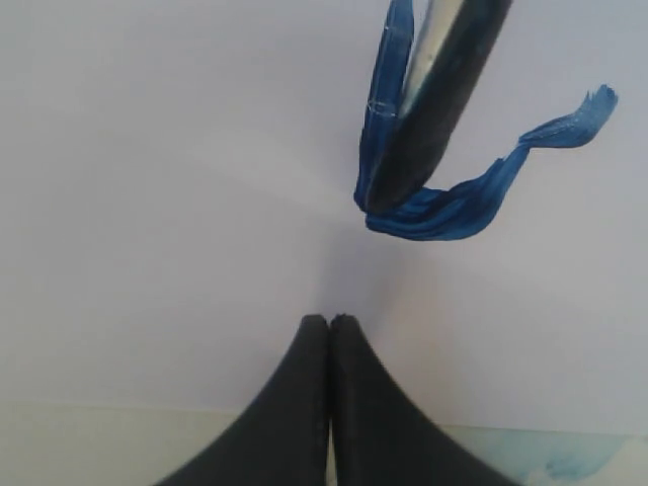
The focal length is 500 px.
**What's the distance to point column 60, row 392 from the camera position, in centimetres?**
12.8

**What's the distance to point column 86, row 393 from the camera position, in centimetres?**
12.9

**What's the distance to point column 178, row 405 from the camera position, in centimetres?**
13.2

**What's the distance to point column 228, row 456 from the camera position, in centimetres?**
6.5

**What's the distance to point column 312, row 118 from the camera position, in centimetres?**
16.1

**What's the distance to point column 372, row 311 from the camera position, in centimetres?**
14.7

